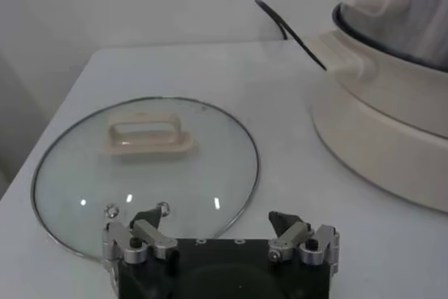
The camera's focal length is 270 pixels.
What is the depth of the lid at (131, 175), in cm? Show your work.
Actual size ≈ 26.7 cm
Opposite edges: (32, 195), (256, 152)
Size in pixels = √((256 - 32)² + (195 - 152)²) = 228 px
Depth = focal length × actual size / size in pixels = 270 × 26.7 / 228 = 31.6 cm
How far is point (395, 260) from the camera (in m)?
0.240
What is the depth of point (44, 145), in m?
0.365
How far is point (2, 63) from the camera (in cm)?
60.1
